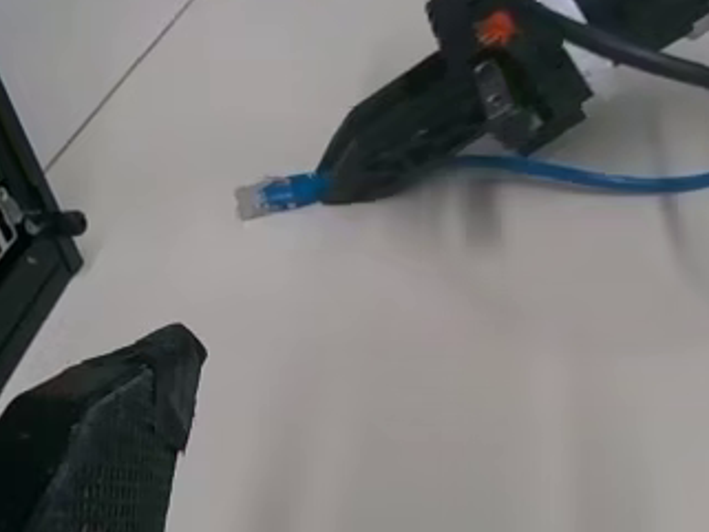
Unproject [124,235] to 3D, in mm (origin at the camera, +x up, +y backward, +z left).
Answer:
(12, -348, 89)

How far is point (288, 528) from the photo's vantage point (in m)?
0.230

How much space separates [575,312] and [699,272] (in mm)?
45

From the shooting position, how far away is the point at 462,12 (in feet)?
0.924

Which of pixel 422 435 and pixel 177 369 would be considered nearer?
pixel 177 369

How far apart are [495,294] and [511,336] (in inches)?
0.78

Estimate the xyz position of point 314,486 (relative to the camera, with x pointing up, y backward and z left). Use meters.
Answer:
(-0.061, -0.240, 0.011)

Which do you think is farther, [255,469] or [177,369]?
[255,469]

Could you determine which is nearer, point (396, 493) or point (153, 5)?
point (396, 493)

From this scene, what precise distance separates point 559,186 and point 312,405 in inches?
5.14

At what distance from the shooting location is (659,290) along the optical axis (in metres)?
0.276

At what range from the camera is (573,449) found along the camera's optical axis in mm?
236

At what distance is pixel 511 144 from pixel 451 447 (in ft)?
0.383

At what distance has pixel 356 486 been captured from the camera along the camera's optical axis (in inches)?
9.34

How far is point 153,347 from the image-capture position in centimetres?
9.7

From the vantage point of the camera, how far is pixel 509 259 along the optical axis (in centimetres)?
29.9

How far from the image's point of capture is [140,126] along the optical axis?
0.414 metres

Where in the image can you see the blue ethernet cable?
[648,184]
